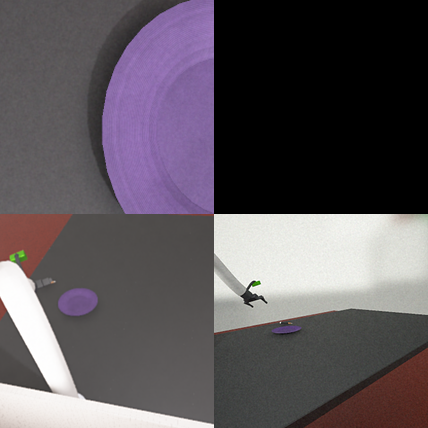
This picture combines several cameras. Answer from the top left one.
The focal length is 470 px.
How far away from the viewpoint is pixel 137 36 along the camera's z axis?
286mm

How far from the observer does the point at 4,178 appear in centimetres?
26.9

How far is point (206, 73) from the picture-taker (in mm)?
309

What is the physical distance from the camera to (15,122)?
0.274m

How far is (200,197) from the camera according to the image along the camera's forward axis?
0.298 metres

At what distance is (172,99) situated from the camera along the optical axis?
11.80 inches

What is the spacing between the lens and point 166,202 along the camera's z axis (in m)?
0.285
